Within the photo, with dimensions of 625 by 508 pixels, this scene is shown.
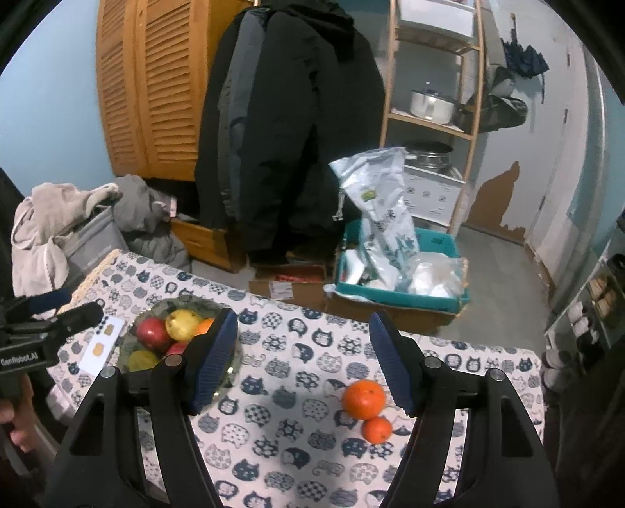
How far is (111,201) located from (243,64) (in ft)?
2.171

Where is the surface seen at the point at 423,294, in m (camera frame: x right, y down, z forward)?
(0.294, 0.100, 0.528)

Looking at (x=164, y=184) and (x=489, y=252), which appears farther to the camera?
(x=489, y=252)

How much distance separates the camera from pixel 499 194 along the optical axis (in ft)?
3.876

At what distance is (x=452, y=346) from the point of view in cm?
36.8

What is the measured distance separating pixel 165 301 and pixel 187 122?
577mm

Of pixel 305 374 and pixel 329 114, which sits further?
pixel 329 114

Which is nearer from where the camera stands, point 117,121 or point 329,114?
point 329,114

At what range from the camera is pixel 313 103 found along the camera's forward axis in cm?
49.9

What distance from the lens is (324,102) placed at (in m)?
0.497

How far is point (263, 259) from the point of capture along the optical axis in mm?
936

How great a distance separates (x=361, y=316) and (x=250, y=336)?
0.306 meters

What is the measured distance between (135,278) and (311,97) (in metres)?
0.625

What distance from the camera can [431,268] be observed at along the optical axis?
0.535 meters

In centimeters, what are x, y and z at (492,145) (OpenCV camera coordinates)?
(117.7, -66.5, 102.9)

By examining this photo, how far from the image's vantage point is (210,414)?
29.4cm

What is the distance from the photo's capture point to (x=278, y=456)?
9.89 inches

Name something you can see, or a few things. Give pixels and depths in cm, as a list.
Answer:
- small tangerine [377, 428]: 26.3 cm
- cardboard box [288, 285]: 80.0 cm
- bowl [186, 300]: 45.9 cm
